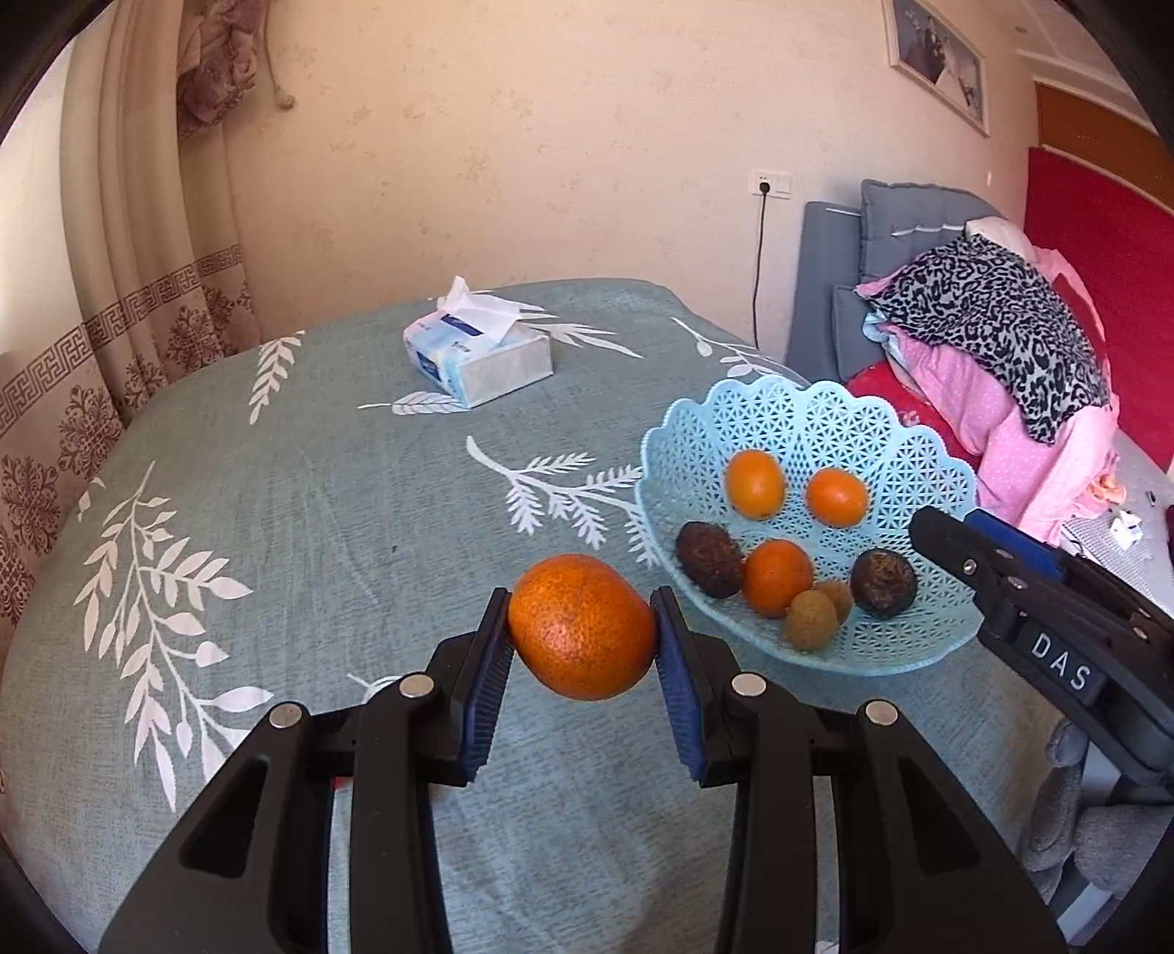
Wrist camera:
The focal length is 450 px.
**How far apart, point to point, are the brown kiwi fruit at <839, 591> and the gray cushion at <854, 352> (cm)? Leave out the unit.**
140.3

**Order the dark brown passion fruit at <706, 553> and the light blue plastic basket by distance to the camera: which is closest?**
dark brown passion fruit

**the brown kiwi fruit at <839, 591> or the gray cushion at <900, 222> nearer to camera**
brown kiwi fruit

